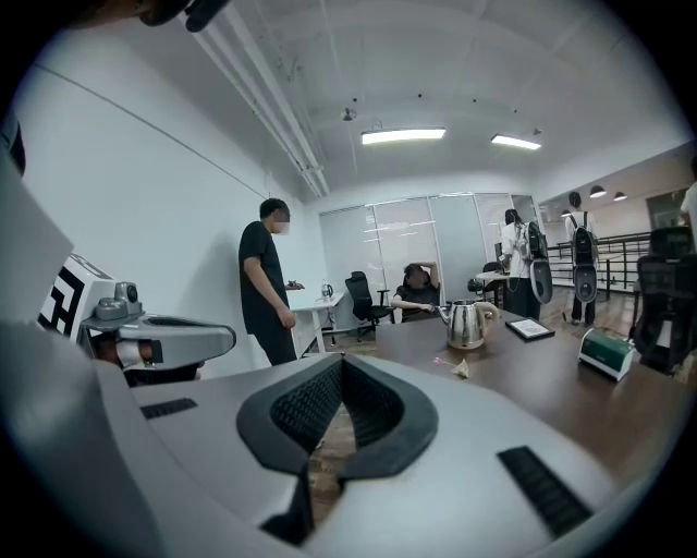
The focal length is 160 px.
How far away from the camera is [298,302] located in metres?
2.326

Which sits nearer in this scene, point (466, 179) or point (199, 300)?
point (199, 300)

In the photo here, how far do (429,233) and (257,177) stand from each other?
301.5cm

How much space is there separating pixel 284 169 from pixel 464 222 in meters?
3.568

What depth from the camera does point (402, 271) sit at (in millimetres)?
3061

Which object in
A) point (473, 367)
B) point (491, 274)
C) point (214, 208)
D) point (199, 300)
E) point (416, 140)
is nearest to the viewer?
point (473, 367)

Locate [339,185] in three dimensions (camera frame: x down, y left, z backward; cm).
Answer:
(-185.0, 15.5, -314.1)

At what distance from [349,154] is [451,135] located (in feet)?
7.215

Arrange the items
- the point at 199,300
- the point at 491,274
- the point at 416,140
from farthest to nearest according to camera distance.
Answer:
the point at 416,140
the point at 491,274
the point at 199,300

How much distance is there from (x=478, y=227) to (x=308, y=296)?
11.987ft

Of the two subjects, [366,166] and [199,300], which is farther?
[366,166]

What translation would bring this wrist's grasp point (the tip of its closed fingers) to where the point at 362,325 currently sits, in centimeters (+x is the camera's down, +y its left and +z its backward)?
(91.1, -30.4, -300.7)

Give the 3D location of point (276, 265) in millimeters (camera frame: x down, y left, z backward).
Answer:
(-69, 469, -1042)

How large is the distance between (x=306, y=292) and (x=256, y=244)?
1.795 m

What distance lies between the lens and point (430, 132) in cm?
171.3

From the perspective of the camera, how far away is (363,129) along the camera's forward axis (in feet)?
7.696

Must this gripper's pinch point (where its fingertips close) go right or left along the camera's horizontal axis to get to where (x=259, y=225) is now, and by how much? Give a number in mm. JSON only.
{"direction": "left", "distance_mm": 569}

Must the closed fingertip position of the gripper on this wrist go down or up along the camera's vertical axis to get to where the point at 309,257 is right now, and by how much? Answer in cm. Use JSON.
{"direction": "up", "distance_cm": 39.5}

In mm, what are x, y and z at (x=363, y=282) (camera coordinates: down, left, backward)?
(129, -298, -2981)

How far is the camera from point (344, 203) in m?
3.144

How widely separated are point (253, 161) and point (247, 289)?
65.07 inches

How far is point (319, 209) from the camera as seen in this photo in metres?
3.198

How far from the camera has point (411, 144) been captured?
2.768 meters

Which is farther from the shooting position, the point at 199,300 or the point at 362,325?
the point at 362,325

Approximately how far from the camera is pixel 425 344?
2.171 feet

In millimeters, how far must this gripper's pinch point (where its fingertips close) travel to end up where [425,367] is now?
556

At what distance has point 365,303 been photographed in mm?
2703
